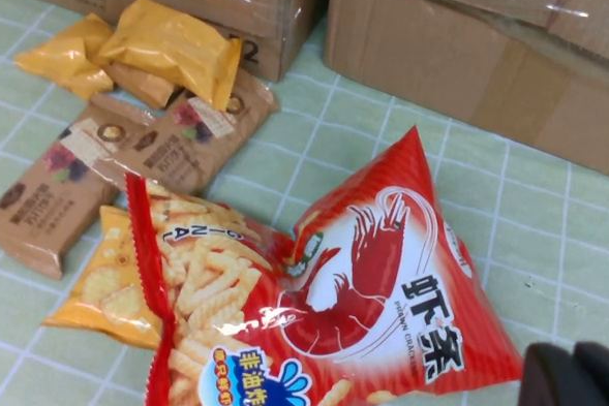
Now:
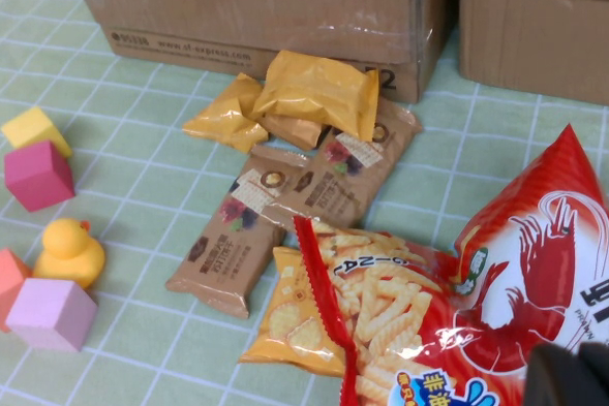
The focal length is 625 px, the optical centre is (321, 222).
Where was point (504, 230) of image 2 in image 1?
[341, 218]
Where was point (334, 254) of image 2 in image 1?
[166, 219]
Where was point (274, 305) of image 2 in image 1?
[92, 267]
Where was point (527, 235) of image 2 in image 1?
[362, 224]
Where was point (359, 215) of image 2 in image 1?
[201, 185]
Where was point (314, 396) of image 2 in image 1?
[124, 368]
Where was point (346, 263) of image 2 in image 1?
[177, 230]
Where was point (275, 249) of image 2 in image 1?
[103, 208]
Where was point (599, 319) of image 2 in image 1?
[414, 313]
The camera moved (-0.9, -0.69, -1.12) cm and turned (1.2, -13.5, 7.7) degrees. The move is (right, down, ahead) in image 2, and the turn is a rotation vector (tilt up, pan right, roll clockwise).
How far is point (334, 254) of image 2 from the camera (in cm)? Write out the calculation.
Match in image 1: (166, 219)
Lens distortion: small
With the camera's turn undone = (166, 219) rotated by (-1.2, 13.5, -7.7) degrees = (318, 242)
Disparity in x = 318 - 334 = -16 px
Pixels from centre = 318 - 321 = -3 px
Depth = (focal length · move right - pixels from centre · move ahead) / disparity = (625 · (-0.9) - (-3) · (-1.12)) / (-16) = (-562.5 - 3.36) / (-16) = -565.86 / (-16) = 35.4 cm
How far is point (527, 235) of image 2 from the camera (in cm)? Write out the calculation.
Match in image 1: (362, 224)
Lens distortion: small
With the camera's turn undone = (362, 224) rotated by (-1.2, 13.5, -7.7) degrees = (515, 222)
Disparity in y = 222 - 235 = -13 px
Pixels from centre = 222 - 222 = 0 px
Depth = (focal length · move down - pixels from centre · move ahead) / disparity = (625 · (-0.69) - 0 · (-1.12)) / (-13) = (-431.25 - 0) / (-13) = -431.25 / (-13) = 33.2 cm
